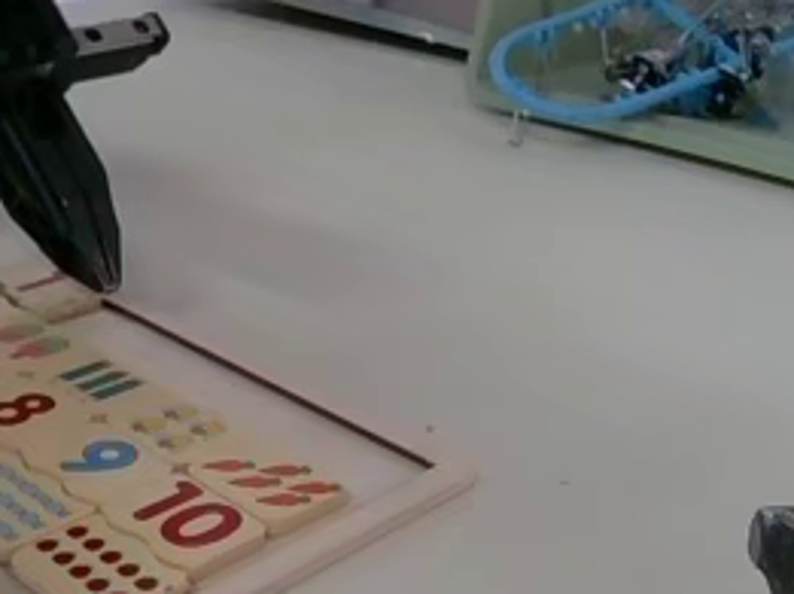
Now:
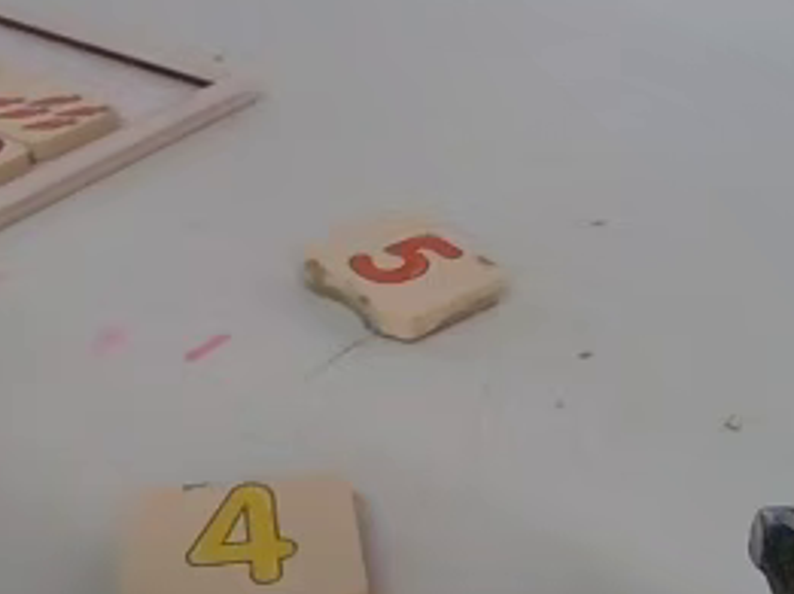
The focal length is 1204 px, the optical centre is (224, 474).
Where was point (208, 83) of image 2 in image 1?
[430, 465]
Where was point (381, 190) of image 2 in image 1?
out of view
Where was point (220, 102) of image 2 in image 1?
[443, 487]
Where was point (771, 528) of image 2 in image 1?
on the gripper
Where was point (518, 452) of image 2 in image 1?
out of view
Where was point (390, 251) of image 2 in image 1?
out of view
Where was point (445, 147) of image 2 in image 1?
[672, 570]
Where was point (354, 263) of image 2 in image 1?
out of view
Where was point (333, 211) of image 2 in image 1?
out of view
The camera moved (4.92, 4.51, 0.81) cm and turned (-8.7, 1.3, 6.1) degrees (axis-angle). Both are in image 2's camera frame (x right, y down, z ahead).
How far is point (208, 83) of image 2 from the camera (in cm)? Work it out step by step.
In image 1: (430, 465)
Lens distortion: small
With the camera's turn undone = (430, 465) rotated by (8.7, -1.3, -6.1) degrees = (393, 260)
Shift in x = 393 − 208 = 185 px
Pixels from centre = 393 − 224 = 169 px
Depth = (focal length × move right − pixels from centre × move ahead) ÷ shift = (1204 × 4.92 − 169 × 0.81) ÷ 185 = (5923.68 − 136.89) ÷ 185 = 5786.79 ÷ 185 = 31.3 cm
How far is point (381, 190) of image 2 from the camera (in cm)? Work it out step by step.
In image 1: out of view, so can't triangulate
Depth by eye ≈ 26.8 cm
